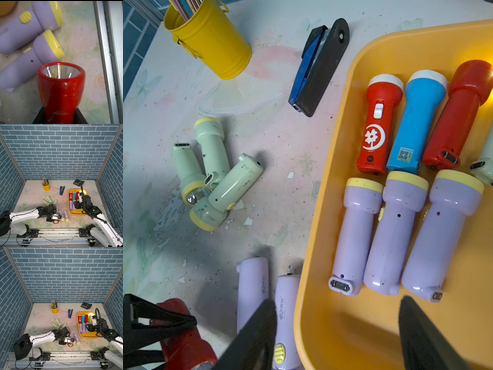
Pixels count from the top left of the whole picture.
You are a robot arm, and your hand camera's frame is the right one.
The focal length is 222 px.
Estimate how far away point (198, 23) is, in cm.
37.2
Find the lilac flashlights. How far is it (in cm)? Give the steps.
Location: (251, 286)
Edges: (238, 295), (269, 295)
Span in the image = 269 - 238 = 31 px
True span: about 3.8 cm
Depth = focal length * true span / span in the image = 222 * 3.8 / 31 = 27.2 cm
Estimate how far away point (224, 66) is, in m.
0.445
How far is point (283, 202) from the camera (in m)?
0.341
